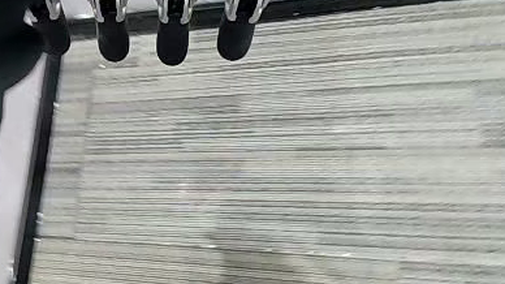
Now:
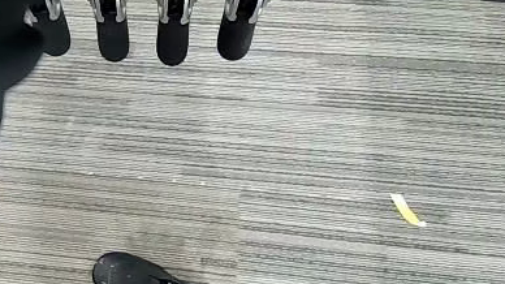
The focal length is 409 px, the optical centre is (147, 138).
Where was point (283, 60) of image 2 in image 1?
[427, 95]
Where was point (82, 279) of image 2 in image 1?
out of view
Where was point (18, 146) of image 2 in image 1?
[133, 221]
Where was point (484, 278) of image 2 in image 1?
out of view
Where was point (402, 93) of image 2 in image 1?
out of view
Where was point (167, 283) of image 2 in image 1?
out of view
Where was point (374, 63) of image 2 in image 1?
out of view
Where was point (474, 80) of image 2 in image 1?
out of view
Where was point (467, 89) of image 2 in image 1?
out of view
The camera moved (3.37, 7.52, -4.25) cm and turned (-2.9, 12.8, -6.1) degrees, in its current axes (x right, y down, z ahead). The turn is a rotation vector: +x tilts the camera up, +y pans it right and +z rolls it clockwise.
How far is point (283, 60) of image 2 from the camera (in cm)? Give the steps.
Match in image 1: (427, 95)
Lens distortion: small
Corrected for the turn = (427, 95) rotated by (2.9, -12.8, 6.1) degrees = (313, 102)
Disparity in y = 102 - 60 = 42 px
Pixels from centre = 102 - 138 = -36 px
Depth = (focal length * move down - pixels from centre * move ahead) / disparity = (409 * 7.52 - (-36) * (-4.25)) / 42 = (3075.68 - 153) / 42 = 2922.68 / 42 = 69.6 cm
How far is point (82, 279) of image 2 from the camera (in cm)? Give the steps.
Match in image 1: out of view, so can't triangulate
Depth by eye ~ 60.8 cm
